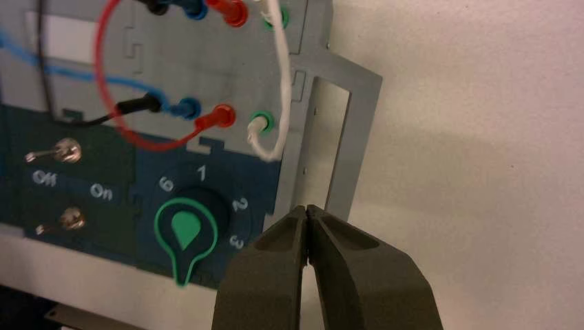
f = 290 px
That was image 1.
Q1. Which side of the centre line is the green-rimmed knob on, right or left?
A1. Left.

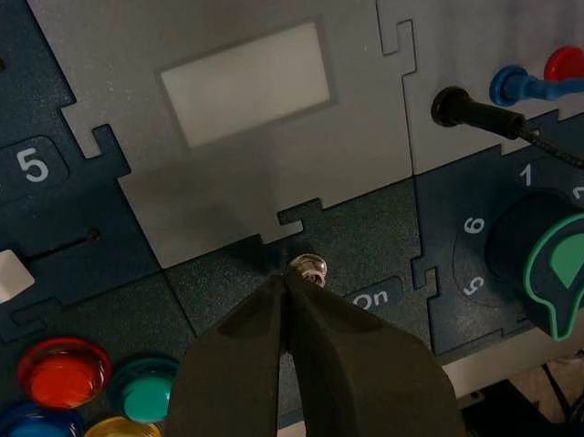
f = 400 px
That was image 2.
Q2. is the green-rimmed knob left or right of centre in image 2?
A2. Right.

